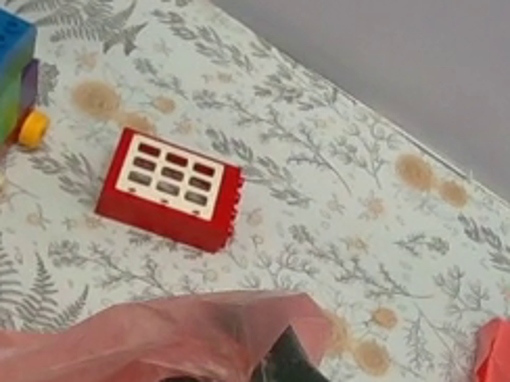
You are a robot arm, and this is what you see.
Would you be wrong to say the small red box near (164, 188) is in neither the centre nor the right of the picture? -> no
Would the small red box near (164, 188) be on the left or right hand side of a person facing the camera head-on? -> right
